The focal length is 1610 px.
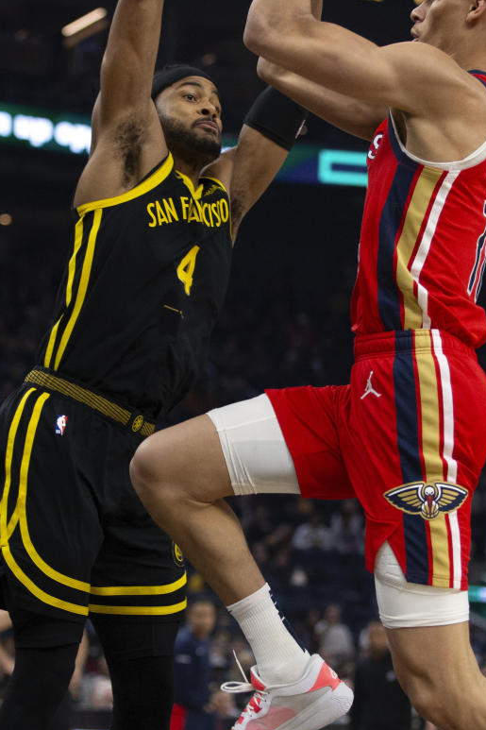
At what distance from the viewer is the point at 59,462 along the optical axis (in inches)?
172

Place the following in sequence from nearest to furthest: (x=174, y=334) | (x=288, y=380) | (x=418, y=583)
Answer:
(x=418, y=583)
(x=174, y=334)
(x=288, y=380)

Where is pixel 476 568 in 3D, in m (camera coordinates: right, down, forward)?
(3.53, 3.07, 24.27)

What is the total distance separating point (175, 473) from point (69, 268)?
0.84 meters

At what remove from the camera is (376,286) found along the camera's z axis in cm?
412

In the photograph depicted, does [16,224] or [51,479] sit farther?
[16,224]

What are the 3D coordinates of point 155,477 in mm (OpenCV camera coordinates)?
(-223, 286, 4112)

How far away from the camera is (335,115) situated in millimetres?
4396

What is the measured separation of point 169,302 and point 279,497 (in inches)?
789

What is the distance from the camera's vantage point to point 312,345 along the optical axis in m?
29.8

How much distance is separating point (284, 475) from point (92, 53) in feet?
89.1

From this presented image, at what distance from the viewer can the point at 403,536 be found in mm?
3928

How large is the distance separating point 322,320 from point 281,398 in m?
27.0

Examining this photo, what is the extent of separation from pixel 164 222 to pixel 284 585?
17.0 meters

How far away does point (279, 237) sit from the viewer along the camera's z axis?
113 feet

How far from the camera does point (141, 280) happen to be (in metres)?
4.55

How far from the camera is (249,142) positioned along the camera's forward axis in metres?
5.16

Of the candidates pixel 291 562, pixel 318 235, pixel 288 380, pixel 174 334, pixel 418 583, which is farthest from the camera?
pixel 318 235

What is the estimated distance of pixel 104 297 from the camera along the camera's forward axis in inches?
178

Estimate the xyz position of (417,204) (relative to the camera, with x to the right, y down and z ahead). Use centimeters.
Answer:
(44, -40, 405)

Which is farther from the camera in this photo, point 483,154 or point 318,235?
point 318,235

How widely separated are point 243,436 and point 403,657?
0.69 m

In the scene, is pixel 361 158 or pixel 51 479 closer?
pixel 51 479
